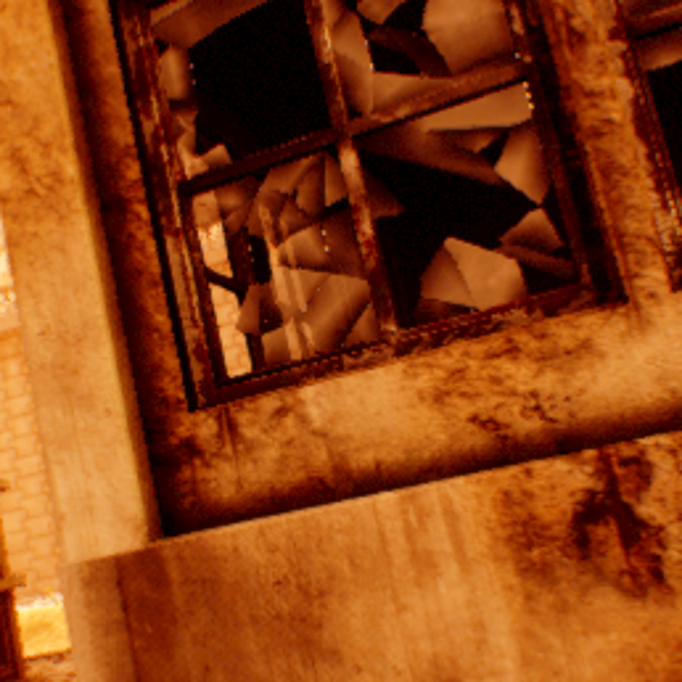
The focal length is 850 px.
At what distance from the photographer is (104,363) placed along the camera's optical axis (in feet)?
8.89

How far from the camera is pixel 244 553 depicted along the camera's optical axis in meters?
2.51

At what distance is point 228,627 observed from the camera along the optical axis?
2500mm

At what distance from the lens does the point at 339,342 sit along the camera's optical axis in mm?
5887

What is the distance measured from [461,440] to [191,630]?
1.01 meters

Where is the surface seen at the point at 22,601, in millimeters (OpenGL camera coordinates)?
(-19535, -15977, -49586)

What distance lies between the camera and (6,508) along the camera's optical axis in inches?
2124

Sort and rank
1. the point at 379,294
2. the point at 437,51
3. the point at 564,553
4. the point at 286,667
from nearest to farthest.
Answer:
1. the point at 564,553
2. the point at 286,667
3. the point at 379,294
4. the point at 437,51

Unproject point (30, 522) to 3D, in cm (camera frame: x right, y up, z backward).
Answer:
(-2040, -1193, -5339)

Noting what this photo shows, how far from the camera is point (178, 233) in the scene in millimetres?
2885

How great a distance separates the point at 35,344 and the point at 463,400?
1.42m

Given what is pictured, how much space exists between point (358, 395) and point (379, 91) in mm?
3750

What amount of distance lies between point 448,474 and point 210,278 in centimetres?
190

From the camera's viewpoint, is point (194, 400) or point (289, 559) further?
point (194, 400)

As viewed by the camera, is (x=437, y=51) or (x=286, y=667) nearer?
(x=286, y=667)

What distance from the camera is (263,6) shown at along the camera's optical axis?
4.55 m

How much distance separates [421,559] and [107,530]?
39.9 inches

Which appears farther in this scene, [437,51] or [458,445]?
[437,51]

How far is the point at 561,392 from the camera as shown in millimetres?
2454

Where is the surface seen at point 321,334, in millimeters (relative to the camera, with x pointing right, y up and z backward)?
(-156, 29, -5846)

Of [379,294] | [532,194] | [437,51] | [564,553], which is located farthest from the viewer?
[532,194]

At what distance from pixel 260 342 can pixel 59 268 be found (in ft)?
5.82

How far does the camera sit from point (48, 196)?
283 centimetres
